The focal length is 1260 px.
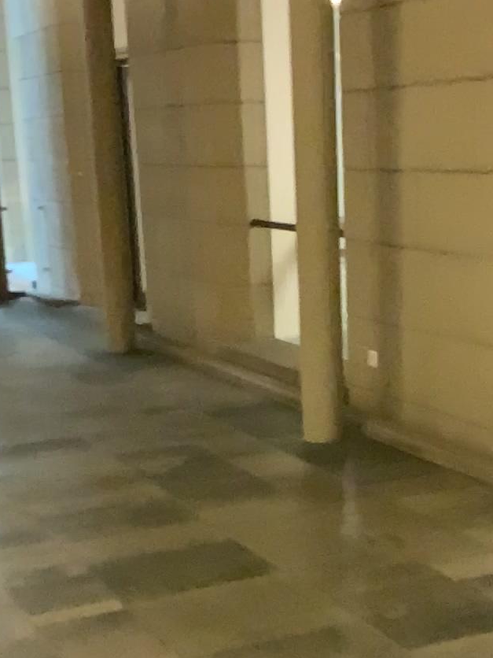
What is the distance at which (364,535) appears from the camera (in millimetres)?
4589

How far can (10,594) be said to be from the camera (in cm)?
421

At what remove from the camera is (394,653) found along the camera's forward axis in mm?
3580

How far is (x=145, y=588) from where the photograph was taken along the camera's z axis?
4.18 m
